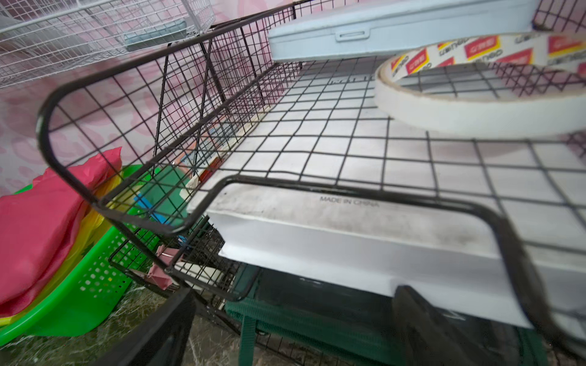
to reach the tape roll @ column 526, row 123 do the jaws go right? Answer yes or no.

Yes.

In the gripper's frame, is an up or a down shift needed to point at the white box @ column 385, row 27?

Move the gripper up.

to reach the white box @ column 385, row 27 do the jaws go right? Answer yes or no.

Yes.

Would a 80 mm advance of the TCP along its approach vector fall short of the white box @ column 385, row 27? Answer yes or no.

Yes.

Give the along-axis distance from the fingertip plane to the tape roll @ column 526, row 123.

Around 1.7 cm to go.

